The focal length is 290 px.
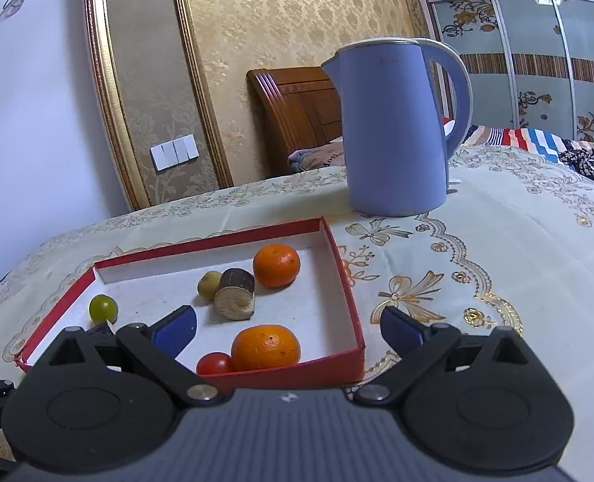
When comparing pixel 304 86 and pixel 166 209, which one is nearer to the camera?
pixel 166 209

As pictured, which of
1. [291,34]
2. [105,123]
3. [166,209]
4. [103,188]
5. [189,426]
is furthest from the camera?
[291,34]

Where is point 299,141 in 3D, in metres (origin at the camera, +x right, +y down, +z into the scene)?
(0.012, -0.438, 1.237)

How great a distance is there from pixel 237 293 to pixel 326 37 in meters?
1.72

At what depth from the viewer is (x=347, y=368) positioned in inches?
6.35

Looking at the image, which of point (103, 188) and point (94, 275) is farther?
point (103, 188)

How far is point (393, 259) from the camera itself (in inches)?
11.16

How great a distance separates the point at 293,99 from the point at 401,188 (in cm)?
106.0

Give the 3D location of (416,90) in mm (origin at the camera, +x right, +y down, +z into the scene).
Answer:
(153, -190, 313)

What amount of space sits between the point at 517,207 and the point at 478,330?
24.9 cm

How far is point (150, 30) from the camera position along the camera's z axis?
776mm

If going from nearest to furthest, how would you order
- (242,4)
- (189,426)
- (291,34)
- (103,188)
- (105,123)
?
(189,426) < (105,123) < (103,188) < (242,4) < (291,34)

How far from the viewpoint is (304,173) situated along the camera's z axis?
0.64 meters

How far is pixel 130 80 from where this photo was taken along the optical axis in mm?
793

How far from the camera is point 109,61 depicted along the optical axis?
0.70m

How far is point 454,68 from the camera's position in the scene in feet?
1.03

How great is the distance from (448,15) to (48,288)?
404.6 centimetres

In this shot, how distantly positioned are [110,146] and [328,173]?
0.75 meters

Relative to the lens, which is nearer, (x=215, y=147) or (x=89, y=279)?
(x=89, y=279)

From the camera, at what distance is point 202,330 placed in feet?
0.79

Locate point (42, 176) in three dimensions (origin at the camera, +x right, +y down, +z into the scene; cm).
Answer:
(-88.3, -22.1, 70.9)

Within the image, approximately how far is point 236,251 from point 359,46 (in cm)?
29.5

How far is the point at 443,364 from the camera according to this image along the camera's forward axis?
0.236 feet
